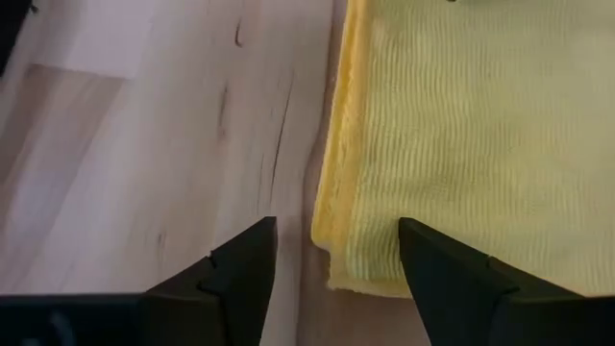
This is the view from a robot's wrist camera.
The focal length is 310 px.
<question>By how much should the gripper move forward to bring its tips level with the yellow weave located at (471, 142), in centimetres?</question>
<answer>2.3 centimetres.</answer>
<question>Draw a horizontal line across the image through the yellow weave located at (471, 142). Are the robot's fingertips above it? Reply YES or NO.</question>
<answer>NO.</answer>
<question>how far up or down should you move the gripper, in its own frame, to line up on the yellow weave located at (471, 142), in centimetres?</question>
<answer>Up by 2.6 centimetres.</answer>
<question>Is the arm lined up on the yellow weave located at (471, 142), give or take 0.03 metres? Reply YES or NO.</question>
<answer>NO.</answer>
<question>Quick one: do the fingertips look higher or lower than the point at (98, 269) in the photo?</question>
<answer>Higher.</answer>
